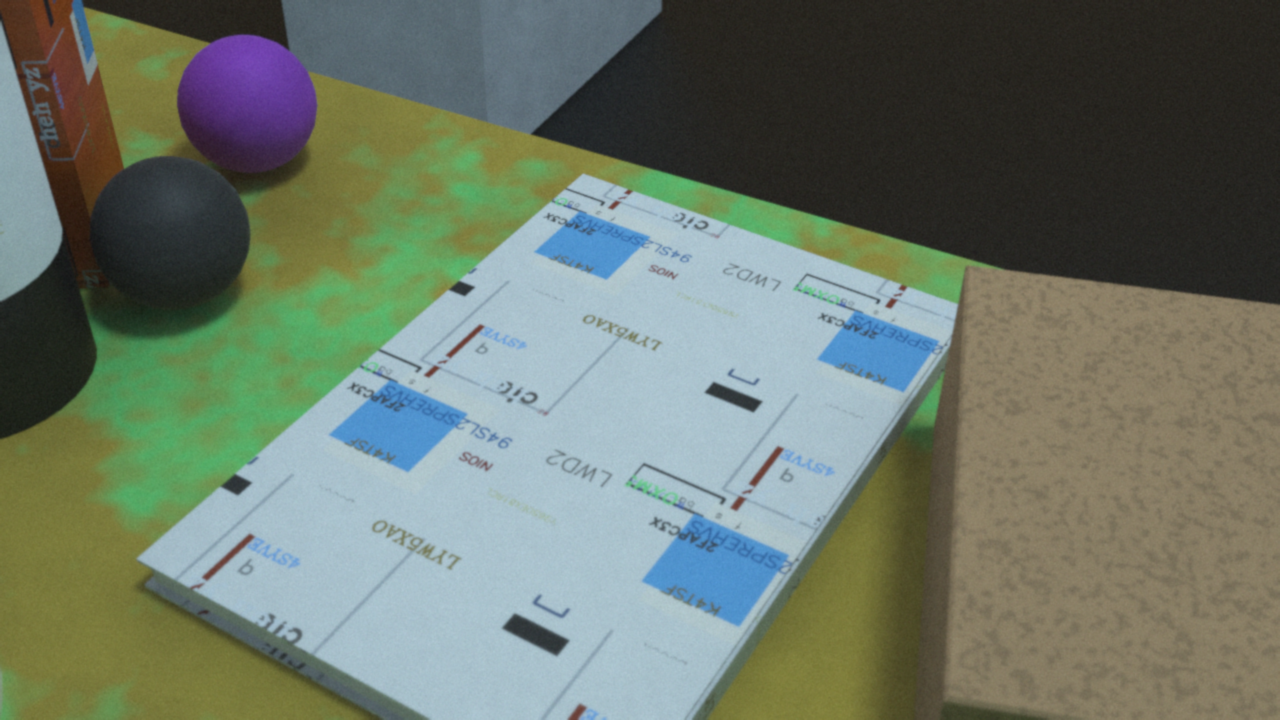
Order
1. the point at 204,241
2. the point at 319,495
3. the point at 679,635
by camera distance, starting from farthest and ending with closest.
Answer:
the point at 204,241, the point at 319,495, the point at 679,635

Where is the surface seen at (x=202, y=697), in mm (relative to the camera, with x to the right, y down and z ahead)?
(-94, 73, 314)

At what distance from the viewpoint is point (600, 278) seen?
413 millimetres

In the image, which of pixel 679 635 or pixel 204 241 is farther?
pixel 204 241

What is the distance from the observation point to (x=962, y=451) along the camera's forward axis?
299mm

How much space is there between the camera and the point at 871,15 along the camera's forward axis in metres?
1.96

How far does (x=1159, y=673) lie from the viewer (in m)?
0.26

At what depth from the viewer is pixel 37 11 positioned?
36.9cm

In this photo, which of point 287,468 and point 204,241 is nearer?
point 287,468

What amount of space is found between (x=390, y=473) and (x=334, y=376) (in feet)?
0.17

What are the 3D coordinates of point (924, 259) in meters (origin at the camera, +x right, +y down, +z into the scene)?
(0.086, -0.030, 0.439)

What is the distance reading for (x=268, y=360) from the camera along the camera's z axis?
0.40 meters

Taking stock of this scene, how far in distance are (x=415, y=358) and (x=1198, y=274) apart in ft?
4.31

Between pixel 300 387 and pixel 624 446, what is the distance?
0.09 metres

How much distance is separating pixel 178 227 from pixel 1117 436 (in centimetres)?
24.3

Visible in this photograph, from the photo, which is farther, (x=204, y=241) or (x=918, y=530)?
(x=204, y=241)

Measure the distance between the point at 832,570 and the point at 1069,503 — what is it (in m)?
0.07

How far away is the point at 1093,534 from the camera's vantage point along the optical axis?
0.28 meters

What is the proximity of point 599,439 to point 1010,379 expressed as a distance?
10.3 centimetres

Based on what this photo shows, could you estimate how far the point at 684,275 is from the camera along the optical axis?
41.5 cm

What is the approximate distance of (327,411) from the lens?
36.9cm

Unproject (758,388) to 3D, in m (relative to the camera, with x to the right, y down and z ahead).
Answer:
(0.031, 0.007, 0.378)

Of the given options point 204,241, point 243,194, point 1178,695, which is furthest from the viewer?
point 243,194
